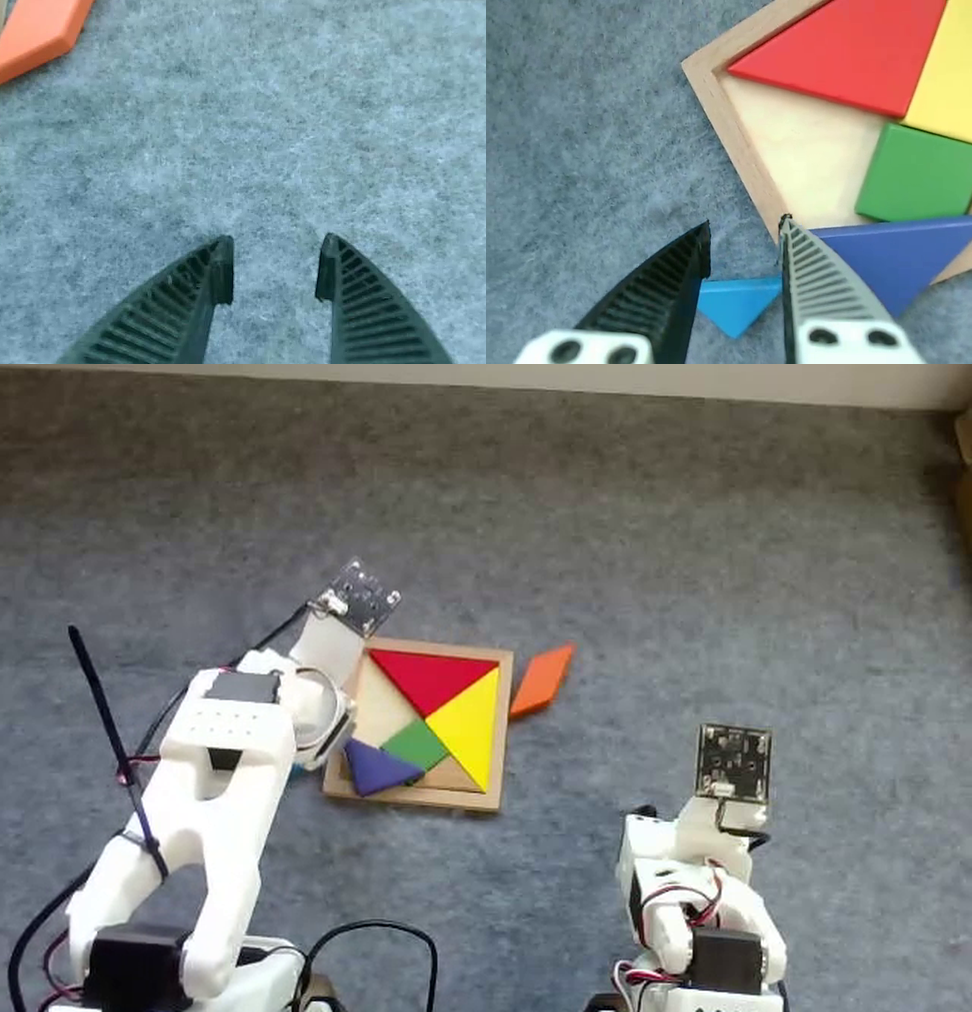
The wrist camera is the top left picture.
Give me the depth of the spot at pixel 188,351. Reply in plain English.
The spot at pixel 188,351 sits 8.9 cm from the camera.
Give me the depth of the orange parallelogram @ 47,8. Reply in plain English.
The orange parallelogram @ 47,8 sits 16.6 cm from the camera.
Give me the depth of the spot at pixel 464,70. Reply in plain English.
The spot at pixel 464,70 sits 15.5 cm from the camera.
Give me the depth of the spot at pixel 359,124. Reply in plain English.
The spot at pixel 359,124 sits 15.4 cm from the camera.
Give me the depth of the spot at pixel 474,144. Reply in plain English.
The spot at pixel 474,144 sits 14.8 cm from the camera.
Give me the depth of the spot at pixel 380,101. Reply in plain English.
The spot at pixel 380,101 sits 15.5 cm from the camera.
